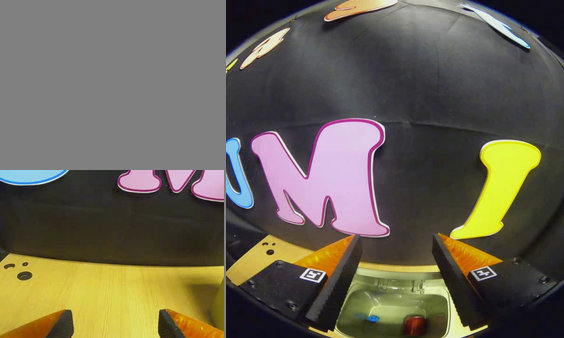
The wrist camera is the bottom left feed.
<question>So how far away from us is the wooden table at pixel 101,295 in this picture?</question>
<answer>513 mm or so.</answer>
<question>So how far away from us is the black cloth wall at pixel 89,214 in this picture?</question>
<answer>505 mm or so.</answer>
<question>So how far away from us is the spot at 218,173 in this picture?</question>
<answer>409 mm or so.</answer>
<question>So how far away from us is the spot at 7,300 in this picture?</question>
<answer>450 mm or so.</answer>
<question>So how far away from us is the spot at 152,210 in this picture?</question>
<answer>494 mm or so.</answer>
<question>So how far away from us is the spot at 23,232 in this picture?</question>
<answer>552 mm or so.</answer>
